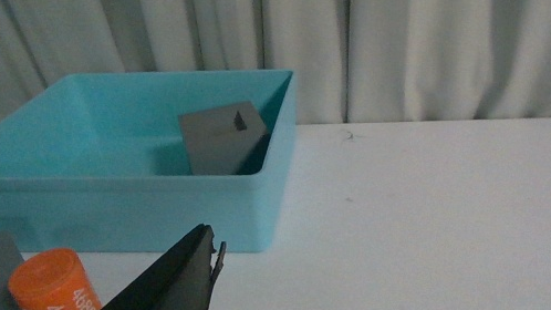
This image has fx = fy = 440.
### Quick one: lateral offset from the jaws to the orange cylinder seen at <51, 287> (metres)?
Left: 0.218 metres

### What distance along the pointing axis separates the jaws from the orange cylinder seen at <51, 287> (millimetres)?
About 142 millimetres

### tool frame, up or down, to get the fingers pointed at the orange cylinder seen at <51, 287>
Down

